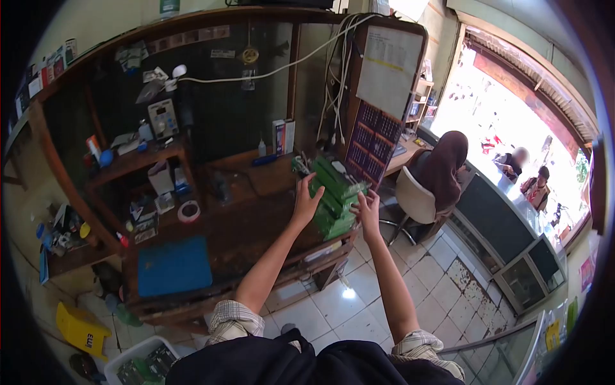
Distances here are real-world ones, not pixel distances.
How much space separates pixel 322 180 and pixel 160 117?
0.526 meters

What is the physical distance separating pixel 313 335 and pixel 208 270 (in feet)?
2.894

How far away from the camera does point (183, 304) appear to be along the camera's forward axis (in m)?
0.444

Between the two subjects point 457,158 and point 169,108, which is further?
point 457,158

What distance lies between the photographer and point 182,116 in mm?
428

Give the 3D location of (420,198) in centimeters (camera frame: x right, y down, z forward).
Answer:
(71.7, 8.3, 107.8)

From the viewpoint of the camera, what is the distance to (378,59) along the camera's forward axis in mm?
381

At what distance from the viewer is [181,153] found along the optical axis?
47.0cm

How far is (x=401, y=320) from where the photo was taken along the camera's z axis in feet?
0.941

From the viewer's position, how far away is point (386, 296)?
0.344 m

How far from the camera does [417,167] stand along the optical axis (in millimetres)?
1078

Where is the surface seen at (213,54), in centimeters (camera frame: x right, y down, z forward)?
(-32.6, -46.5, 52.9)

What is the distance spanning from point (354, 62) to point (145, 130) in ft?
2.106

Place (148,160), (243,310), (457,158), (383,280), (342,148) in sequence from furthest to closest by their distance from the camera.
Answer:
(457,158) → (342,148) → (148,160) → (383,280) → (243,310)

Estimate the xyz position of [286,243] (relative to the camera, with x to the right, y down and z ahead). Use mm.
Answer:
(-41, 125, 409)

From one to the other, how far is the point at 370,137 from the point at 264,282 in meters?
0.438

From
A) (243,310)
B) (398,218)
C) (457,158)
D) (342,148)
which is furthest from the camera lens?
(398,218)

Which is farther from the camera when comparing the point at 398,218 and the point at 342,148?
the point at 398,218

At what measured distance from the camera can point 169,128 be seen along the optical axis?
46.4 centimetres

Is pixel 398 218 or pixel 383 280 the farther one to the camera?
pixel 398 218

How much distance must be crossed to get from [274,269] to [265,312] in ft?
3.045

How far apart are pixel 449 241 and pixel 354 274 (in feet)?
3.839

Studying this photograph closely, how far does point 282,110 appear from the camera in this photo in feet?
2.840
